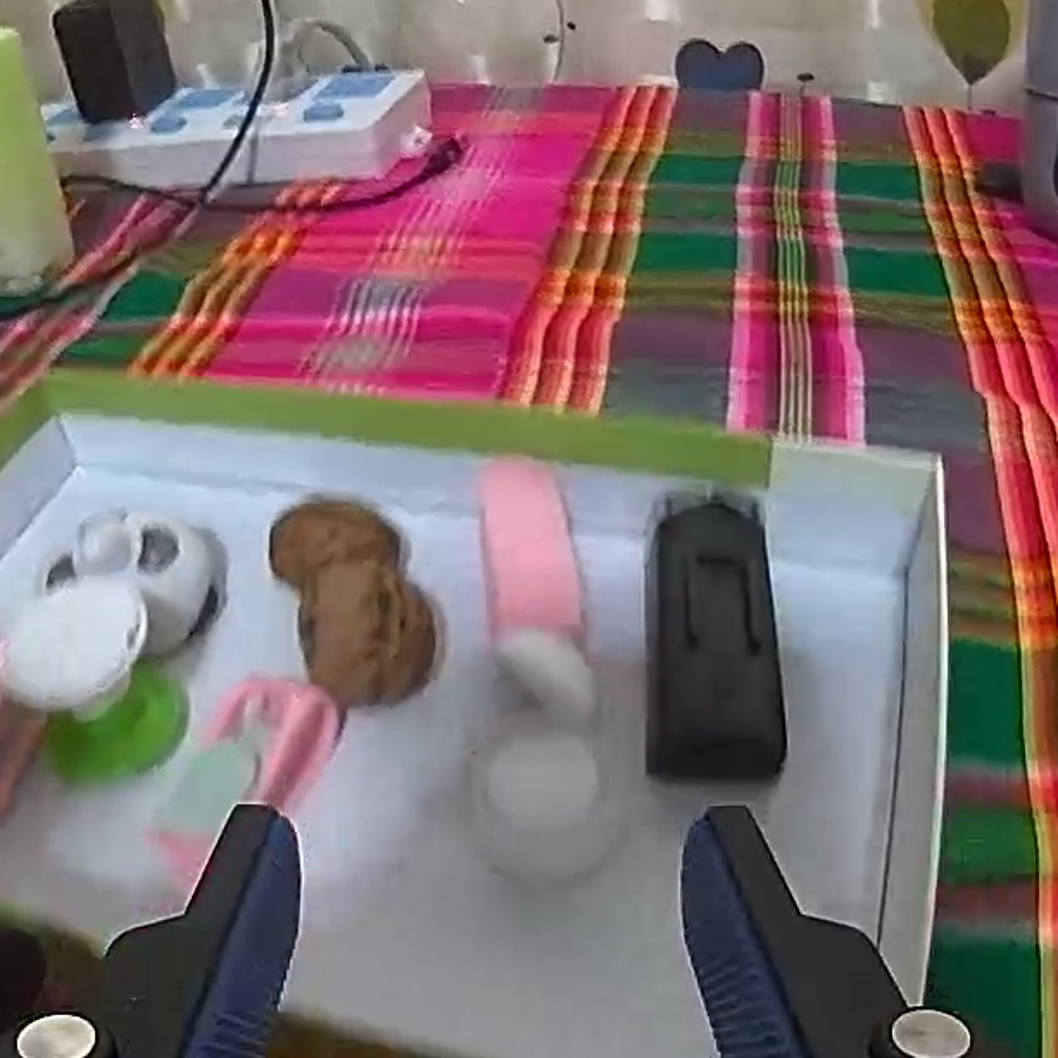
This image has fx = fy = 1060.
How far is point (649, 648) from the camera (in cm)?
21.5
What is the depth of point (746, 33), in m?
0.477
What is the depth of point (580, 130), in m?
0.454
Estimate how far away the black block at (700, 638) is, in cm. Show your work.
Physical size ≈ 2.6 cm
Opposite edges: (646, 638), (777, 638)
Apparent size = 777 - 646 = 131 px
Depth = focal length * physical size / apparent size = 1060 * 2.6 / 131 = 21.0 cm
